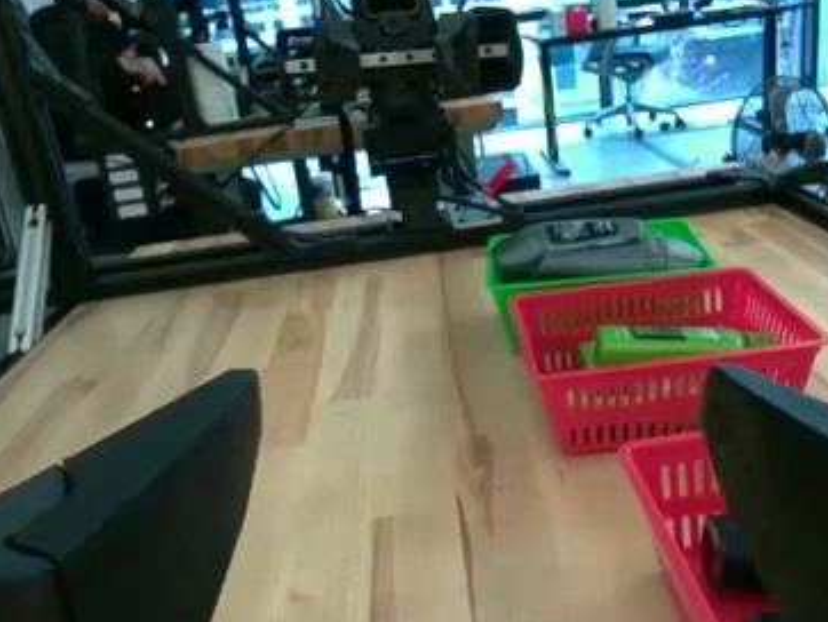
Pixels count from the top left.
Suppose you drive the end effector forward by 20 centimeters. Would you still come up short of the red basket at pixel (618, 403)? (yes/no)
yes
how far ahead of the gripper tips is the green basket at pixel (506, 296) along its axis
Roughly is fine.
37 centimeters
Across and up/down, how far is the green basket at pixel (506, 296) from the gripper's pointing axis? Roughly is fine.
4 centimeters to the right, then 13 centimeters down
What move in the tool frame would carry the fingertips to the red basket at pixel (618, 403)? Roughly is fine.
9 centimeters to the right, then 14 centimeters down, then 25 centimeters forward
